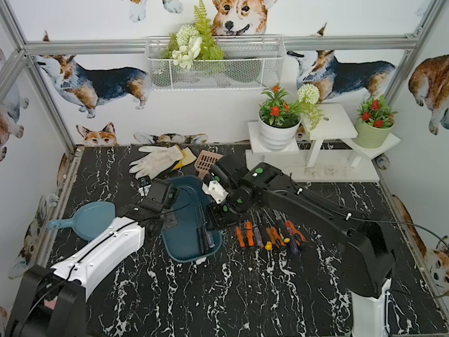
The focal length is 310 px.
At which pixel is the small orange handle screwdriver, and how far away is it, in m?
(276, 233), 0.967 m
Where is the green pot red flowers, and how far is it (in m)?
(373, 124), 0.939 m
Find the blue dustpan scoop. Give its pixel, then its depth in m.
(85, 220), 1.029 m
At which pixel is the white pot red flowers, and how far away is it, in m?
(279, 119), 0.889 m
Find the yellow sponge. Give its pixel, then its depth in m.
(188, 156), 1.193 m
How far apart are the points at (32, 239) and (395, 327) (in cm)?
108.7
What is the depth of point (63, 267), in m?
0.467
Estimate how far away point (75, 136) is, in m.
1.233
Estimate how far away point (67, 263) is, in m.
0.479
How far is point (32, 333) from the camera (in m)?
0.437
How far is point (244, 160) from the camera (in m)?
1.189
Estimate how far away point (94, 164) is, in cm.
119.1
